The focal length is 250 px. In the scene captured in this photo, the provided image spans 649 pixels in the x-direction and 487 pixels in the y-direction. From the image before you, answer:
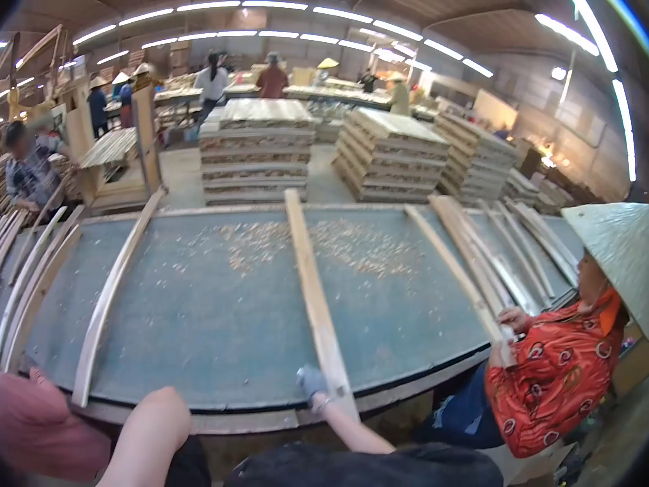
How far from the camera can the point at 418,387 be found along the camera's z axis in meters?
0.606

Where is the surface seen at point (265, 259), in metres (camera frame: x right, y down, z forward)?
(-0.213, 0.056, 0.878)

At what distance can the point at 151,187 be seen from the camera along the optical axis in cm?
173.2

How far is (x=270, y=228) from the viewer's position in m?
1.003

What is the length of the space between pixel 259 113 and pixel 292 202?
4.228ft

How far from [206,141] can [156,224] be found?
3.844 ft

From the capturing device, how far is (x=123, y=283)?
65.0 cm

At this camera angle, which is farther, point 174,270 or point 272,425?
point 174,270

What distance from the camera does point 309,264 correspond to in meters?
0.825

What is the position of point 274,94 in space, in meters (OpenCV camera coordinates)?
(-0.679, -2.056, 2.945)

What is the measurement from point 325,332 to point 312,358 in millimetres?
83

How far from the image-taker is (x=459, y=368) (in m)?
0.697

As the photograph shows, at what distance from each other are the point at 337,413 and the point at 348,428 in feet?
0.136

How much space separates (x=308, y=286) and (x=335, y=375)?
0.951 feet

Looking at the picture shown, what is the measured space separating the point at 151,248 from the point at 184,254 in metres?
0.153

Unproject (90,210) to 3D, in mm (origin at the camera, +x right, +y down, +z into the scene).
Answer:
(-1979, -289, 1393)

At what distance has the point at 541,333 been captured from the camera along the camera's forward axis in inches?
15.31

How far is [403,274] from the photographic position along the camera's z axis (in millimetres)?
934

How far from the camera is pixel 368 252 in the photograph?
991mm
